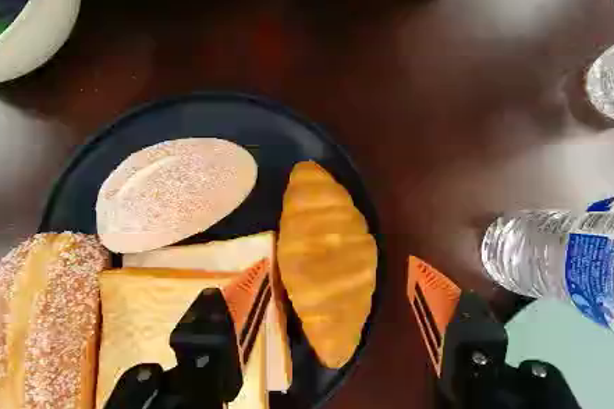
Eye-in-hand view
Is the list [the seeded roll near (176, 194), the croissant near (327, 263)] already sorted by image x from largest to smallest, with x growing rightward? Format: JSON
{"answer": "no"}
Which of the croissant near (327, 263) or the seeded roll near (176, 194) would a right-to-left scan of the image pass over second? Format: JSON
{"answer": "the seeded roll"}
